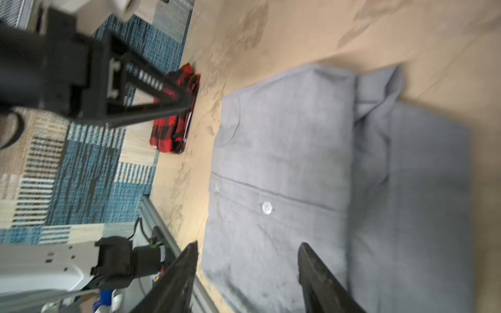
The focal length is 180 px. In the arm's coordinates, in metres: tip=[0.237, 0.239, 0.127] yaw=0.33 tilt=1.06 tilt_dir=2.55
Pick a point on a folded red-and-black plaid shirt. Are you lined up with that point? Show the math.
Folded red-and-black plaid shirt: at (173, 127)
Spot straight below the gripper: (313, 240)
Offset right in the image: about -0.346 m
Offset up in the image: about 0.217 m
Image right, in the arm's axes = (cos(yaw), sin(yaw)) = (cos(0.33), sin(0.33)) = (0.946, 0.324)
Image up, in the arm's axes = (-sin(yaw), cos(yaw)) = (-0.324, 0.946)
Move = offset right * image right + offset up * image up = -0.346 * (0.946, 0.324) + 0.217 * (-0.324, 0.946) = (-0.398, 0.093) m
Goal = tip + move = (0.237, 0.239) + (-0.398, 0.093) = (-0.161, 0.332) m
Distance to move = sqrt((-0.398)^2 + 0.093^2) = 0.409 m
Lined up (within 0.02 m)? 0.409 >= 0.02, so no
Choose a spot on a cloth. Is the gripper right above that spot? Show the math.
Cloth: at (284, 162)
Spot straight below the gripper: (313, 240)
Offset right in the image: about -0.018 m
Offset up in the image: about 0.063 m
Image right, in the arm's axes = (cos(yaw), sin(yaw)) = (cos(0.33), sin(0.33)) = (0.946, 0.324)
Image up, in the arm's axes = (-sin(yaw), cos(yaw)) = (-0.324, 0.946)
Move = offset right * image right + offset up * image up = -0.018 * (0.946, 0.324) + 0.063 * (-0.324, 0.946) = (-0.037, 0.054) m
Goal = tip + move = (0.237, 0.239) + (-0.037, 0.054) = (0.200, 0.293) m
Distance to move = sqrt((-0.037)^2 + 0.054^2) = 0.065 m
Lined up (within 0.02 m)? 0.065 >= 0.02, so no
